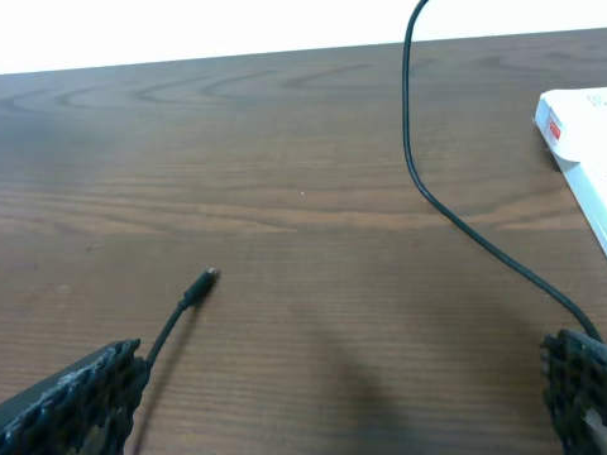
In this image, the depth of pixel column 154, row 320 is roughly 26.2 cm.
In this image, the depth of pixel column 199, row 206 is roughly 33.7 cm.
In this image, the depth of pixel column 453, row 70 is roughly 43.8 cm.
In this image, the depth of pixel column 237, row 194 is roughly 34.1 cm.
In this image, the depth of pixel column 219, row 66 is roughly 55.0 cm.
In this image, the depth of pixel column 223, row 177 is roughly 36.1 cm.
